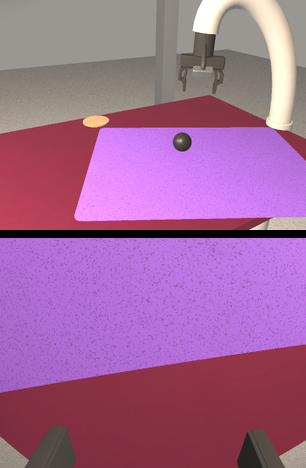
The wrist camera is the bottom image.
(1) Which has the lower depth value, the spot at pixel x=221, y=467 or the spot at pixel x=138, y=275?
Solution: the spot at pixel x=138, y=275
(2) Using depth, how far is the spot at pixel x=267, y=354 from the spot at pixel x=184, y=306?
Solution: 11.1 centimeters
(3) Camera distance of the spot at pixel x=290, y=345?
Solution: 23.4 centimeters
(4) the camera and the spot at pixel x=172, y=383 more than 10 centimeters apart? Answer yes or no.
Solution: yes
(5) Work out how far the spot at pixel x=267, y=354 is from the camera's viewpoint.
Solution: 24.0 centimeters
